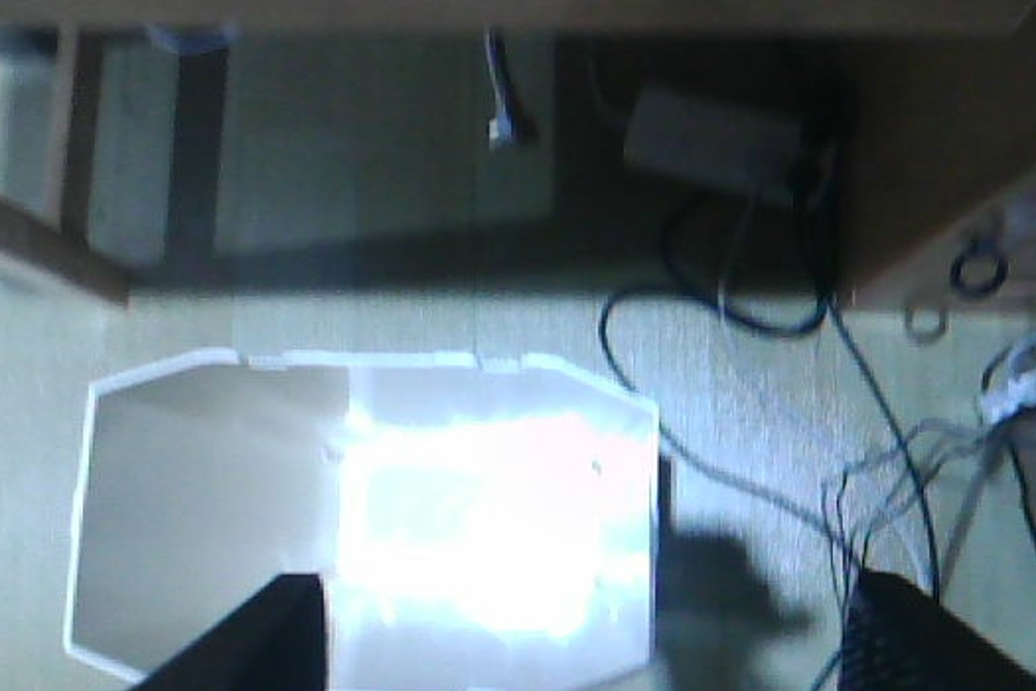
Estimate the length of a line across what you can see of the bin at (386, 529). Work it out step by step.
True size ≈ 31.7 cm
Edges: (74, 522), (656, 536)
Size in pixels = √((656 - 74)² + (536 - 522)²) = 582 px
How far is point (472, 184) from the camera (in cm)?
104.0
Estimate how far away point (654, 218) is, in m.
1.036
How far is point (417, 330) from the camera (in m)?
1.019
